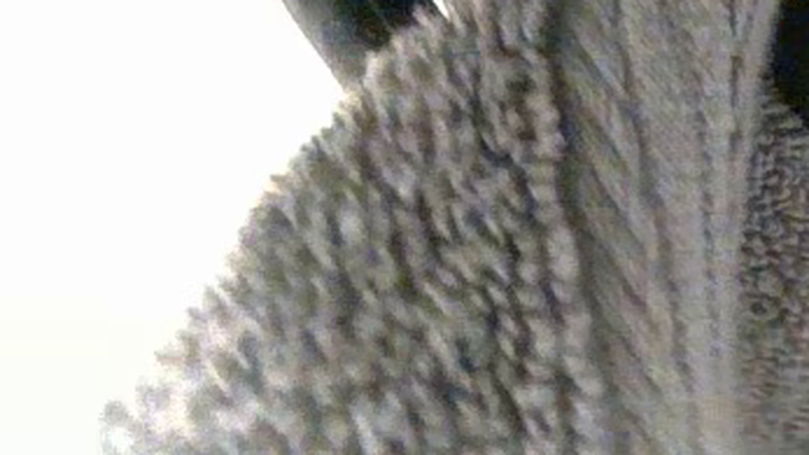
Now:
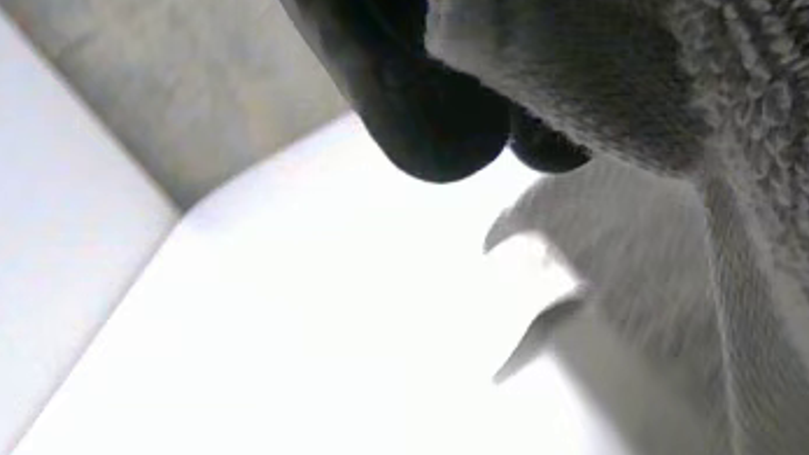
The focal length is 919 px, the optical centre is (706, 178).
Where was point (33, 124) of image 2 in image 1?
out of view
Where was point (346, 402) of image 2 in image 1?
out of view
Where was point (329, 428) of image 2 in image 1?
out of view
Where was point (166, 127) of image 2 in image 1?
out of view
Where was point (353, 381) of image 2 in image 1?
out of view
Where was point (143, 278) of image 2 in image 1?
out of view
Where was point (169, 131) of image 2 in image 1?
out of view
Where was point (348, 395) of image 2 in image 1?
out of view
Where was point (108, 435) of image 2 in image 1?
out of view
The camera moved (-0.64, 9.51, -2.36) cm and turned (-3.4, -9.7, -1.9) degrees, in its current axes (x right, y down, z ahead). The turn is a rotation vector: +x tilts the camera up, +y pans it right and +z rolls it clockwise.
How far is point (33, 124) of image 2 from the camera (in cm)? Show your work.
Same point in image 1: out of view, so can't triangulate
Depth ≈ 57.7 cm
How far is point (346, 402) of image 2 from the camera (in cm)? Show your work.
Same point in image 1: out of view, so can't triangulate
Depth ≈ 30.9 cm
